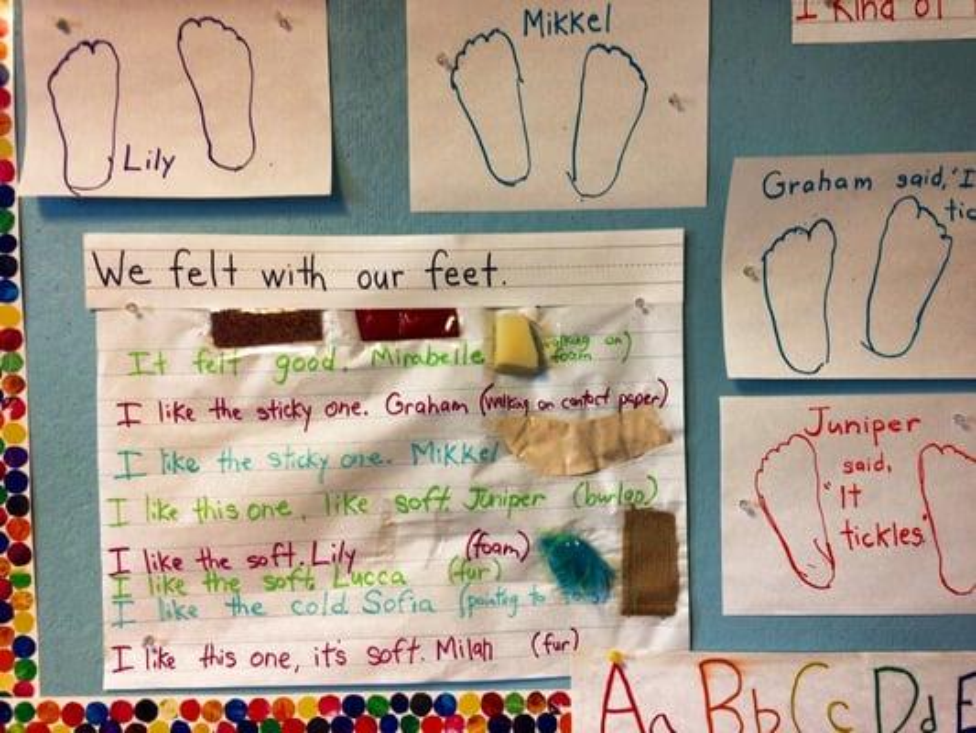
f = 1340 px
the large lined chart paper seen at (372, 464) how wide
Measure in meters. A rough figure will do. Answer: 0.6 m
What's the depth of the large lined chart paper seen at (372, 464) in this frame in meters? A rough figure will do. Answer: 1.4 m
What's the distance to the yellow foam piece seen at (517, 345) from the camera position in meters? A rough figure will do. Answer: 1.3 m
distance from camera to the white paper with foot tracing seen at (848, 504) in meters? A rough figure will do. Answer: 1.4 m
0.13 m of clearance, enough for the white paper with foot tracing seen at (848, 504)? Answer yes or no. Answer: no
